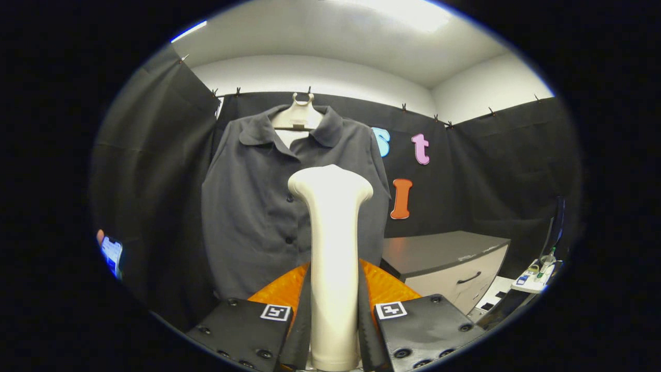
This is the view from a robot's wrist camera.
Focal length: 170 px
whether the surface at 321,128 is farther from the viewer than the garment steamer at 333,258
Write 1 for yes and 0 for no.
1
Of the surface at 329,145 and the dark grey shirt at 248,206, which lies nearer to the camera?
Pretty sure it's the dark grey shirt at 248,206.
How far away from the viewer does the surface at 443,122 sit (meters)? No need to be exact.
Depth: 1.39 m.
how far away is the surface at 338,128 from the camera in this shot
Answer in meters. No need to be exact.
Roughly 0.42 m from the viewpoint.
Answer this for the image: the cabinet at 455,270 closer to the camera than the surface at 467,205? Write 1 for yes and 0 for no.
1
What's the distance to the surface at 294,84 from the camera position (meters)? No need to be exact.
The surface at 294,84 sits about 1.72 m away.
